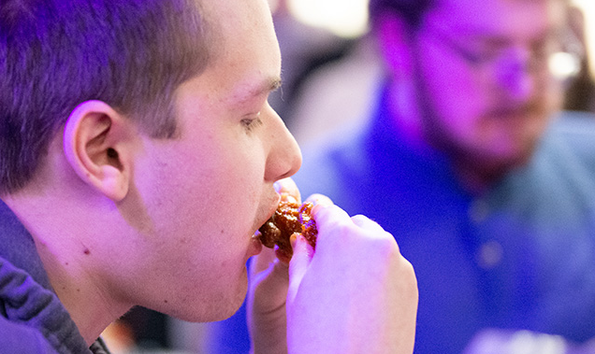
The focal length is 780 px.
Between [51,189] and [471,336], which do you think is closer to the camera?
[51,189]

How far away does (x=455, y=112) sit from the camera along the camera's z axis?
2.19 metres

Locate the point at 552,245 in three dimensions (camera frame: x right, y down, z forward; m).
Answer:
(0.74, 0.20, 2.30)

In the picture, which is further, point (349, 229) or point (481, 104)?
point (481, 104)

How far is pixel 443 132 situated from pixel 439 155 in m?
0.08

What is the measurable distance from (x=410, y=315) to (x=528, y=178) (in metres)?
1.34

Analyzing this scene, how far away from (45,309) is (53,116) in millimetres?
279

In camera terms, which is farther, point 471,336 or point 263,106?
point 471,336

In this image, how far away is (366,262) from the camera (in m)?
1.13

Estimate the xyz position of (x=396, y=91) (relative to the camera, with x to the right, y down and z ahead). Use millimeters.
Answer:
(292, -255, 2328)

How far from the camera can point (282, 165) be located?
1.26m

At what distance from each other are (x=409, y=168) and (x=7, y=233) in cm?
141

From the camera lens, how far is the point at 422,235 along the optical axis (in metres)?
2.23

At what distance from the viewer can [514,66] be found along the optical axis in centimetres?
214

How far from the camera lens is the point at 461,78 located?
2.19 m

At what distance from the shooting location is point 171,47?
3.65 ft

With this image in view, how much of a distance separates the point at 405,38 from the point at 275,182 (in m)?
1.10

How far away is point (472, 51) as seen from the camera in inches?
84.7

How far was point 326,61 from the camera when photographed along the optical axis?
4.65 meters

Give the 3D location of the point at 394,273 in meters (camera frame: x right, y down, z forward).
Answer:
(0.14, 0.14, 1.14)

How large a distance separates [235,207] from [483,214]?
1.25 meters
